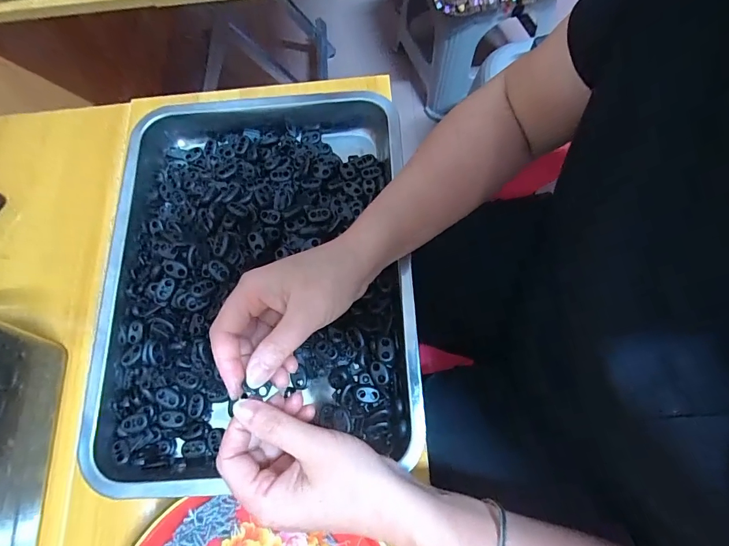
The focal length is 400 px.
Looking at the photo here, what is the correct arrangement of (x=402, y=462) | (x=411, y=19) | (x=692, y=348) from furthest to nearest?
(x=411, y=19) → (x=402, y=462) → (x=692, y=348)

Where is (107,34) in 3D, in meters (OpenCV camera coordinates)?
(-0.650, -0.603, 1.005)

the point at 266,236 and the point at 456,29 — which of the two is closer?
the point at 266,236

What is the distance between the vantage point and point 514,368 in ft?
1.29

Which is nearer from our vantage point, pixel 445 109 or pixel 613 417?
pixel 613 417

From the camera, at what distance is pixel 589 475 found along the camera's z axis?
33.6cm

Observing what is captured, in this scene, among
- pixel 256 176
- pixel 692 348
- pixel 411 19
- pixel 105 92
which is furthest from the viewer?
pixel 411 19

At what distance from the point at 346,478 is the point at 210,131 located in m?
0.38

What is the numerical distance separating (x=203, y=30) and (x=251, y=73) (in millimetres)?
192

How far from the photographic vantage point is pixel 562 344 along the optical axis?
0.39m

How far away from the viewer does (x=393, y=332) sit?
1.089ft

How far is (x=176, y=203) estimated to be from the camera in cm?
40.3

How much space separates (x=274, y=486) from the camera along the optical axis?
0.22 metres

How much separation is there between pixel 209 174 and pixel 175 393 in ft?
0.70

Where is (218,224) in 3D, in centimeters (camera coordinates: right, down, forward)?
(-13.3, -4.4, 36.1)

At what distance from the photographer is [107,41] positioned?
1030mm

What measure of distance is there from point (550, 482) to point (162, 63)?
1.38 m

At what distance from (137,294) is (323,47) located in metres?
1.22

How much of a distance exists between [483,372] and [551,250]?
5.44 inches

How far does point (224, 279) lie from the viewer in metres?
0.34

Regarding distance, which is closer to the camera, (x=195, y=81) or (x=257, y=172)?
(x=257, y=172)

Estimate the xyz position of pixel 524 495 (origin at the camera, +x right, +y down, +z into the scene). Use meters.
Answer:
(0.137, 0.192, 0.342)

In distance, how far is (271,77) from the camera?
1097mm
